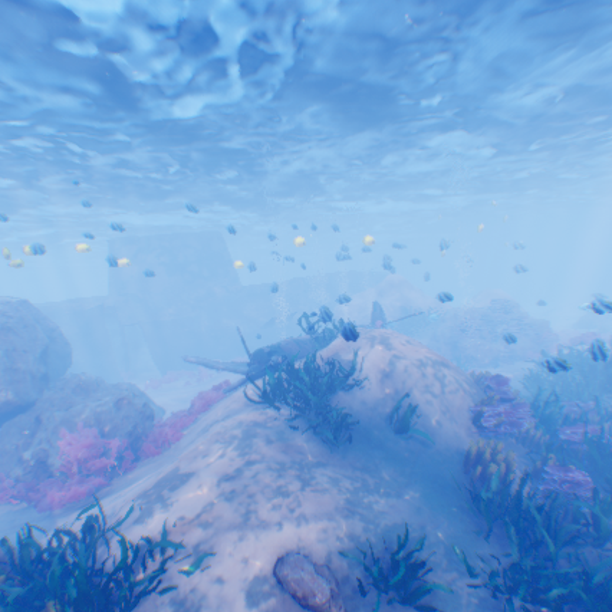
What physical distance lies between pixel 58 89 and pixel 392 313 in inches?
973

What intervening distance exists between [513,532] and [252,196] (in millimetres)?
30211

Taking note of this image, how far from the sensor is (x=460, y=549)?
7.37 m

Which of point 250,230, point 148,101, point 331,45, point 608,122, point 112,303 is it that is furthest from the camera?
point 250,230

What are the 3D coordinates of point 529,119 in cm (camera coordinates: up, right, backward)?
(927, 1113, -2324)

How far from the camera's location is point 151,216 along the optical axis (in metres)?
39.2

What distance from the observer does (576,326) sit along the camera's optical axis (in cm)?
3974

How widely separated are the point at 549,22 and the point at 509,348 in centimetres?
1739

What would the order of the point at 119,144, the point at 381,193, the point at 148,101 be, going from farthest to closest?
the point at 381,193, the point at 119,144, the point at 148,101

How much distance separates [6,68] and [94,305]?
21.7 m

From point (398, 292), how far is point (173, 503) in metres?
29.4

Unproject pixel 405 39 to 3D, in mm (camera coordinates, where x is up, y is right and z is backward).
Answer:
(8337, 3116, -14551)

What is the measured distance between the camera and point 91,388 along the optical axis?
56.7 ft

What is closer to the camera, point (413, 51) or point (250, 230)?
point (413, 51)

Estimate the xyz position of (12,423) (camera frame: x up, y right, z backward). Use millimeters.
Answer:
(-3759, -9433, -14552)

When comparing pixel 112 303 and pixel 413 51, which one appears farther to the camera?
pixel 112 303

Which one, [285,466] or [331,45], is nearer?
[285,466]

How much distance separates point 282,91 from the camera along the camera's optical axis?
685 inches

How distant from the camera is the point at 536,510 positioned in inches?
323

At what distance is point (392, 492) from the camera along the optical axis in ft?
30.6

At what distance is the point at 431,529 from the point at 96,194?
29479 mm

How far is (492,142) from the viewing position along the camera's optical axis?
26.6m

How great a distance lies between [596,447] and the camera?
11.1 m
